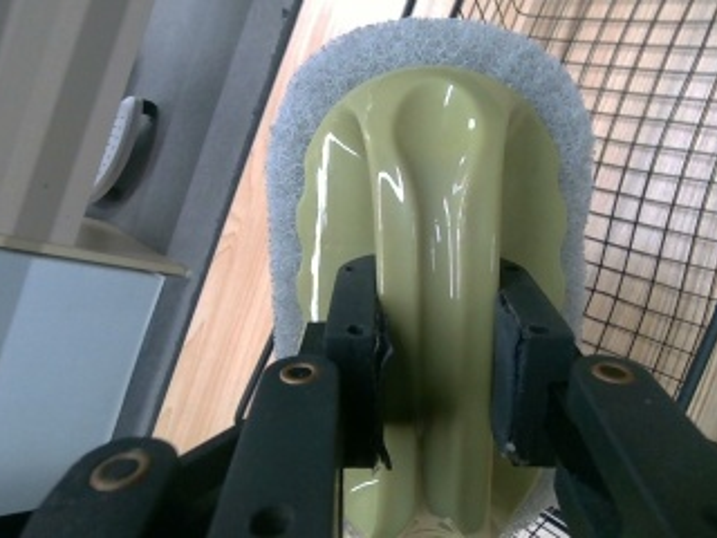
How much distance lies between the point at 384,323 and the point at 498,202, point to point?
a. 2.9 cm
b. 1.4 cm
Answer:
a. 2.9 cm
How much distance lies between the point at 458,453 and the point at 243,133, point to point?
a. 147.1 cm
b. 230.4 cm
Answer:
a. 147.1 cm
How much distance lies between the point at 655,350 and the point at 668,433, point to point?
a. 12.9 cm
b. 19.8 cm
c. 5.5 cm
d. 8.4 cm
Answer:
b. 19.8 cm
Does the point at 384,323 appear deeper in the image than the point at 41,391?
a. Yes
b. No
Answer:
b. No
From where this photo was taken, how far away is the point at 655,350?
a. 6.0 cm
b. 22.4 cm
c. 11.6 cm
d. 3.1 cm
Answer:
b. 22.4 cm
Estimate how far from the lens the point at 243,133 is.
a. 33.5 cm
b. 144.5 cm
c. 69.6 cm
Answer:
b. 144.5 cm
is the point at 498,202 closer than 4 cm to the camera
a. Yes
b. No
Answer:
b. No
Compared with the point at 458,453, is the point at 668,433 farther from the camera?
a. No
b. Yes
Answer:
a. No
